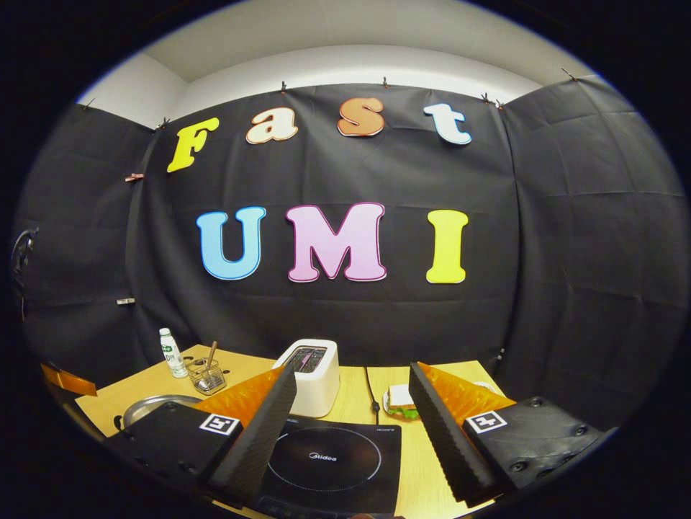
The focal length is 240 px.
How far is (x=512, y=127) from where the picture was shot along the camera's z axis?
2.389 ft

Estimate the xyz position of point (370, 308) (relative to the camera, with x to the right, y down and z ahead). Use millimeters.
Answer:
(92, 205, 846)

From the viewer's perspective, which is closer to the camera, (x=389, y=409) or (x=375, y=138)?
(x=389, y=409)

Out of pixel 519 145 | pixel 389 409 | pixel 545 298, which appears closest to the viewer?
pixel 389 409

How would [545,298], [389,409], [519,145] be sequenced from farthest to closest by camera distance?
1. [519,145]
2. [545,298]
3. [389,409]

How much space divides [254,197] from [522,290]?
1201mm

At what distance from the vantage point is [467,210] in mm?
815

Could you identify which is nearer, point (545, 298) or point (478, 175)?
point (545, 298)

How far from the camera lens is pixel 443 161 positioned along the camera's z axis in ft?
2.649

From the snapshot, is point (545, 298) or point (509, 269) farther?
point (509, 269)

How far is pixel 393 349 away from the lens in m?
0.851

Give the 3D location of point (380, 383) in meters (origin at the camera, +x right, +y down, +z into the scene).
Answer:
(0.104, 0.428, 0.610)

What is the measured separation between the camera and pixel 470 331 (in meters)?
0.838

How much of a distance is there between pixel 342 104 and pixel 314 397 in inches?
46.75

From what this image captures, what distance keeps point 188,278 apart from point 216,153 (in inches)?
25.46

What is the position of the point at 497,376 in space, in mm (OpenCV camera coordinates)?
(740, 646, 820)

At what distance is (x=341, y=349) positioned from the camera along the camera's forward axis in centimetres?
85.7

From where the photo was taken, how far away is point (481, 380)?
53.1cm

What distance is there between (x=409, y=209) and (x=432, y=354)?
26.42 inches

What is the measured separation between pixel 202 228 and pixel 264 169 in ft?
1.259

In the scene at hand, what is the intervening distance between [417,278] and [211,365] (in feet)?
2.588

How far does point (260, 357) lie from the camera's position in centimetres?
81.4

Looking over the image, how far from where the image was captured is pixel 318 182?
0.832m
